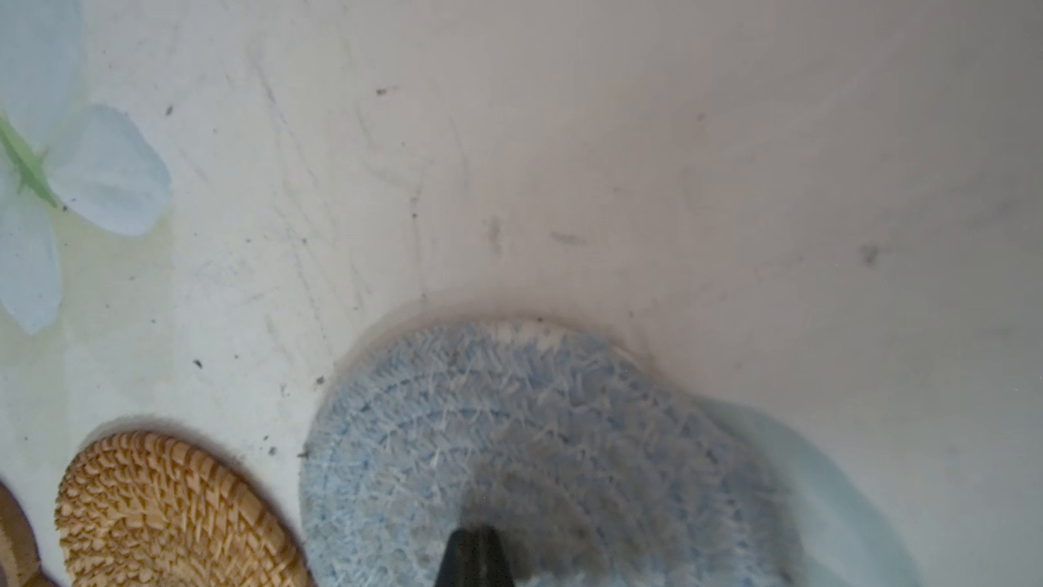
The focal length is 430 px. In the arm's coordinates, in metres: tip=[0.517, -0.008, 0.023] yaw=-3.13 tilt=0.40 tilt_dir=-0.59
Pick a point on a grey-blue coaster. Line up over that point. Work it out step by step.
Grey-blue coaster: pixel (556, 431)
Spot straight below the gripper: (479, 525)
Gap right in the image ≈ 0.017 m
Gap up in the image ≈ 0.029 m
Image right, in the arm's axes = (cos(yaw), sin(yaw)) = (cos(-3.13), sin(-3.13)) = (-1.000, -0.012)
Image up, in the arm's axes = (-sin(yaw), cos(yaw)) = (0.012, -1.000)
Move = gap right * image right + gap up * image up = 0.017 * (-1.000, -0.012) + 0.029 * (0.012, -1.000) = (-0.017, -0.029) m
New position = tip + move = (0.517, -0.008) + (-0.017, -0.029) = (0.500, -0.037) m
Distance to move = sqrt((-0.017)^2 + (-0.029)^2) = 0.034 m
Lined up already (within 0.02 m)? 0.034 >= 0.02, so no
